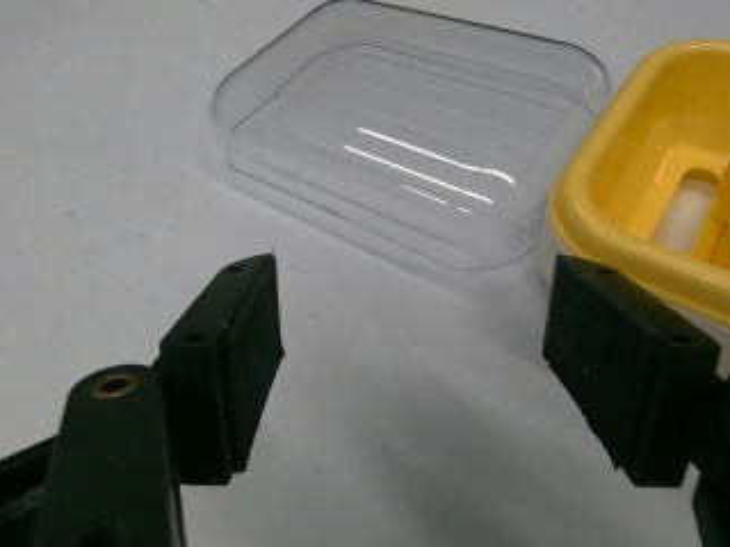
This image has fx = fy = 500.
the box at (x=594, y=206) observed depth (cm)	11.4
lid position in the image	(x=414, y=147)
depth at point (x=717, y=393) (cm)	6.7
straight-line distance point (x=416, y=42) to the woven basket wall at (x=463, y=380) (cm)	not visible
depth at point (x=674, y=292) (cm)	10.3
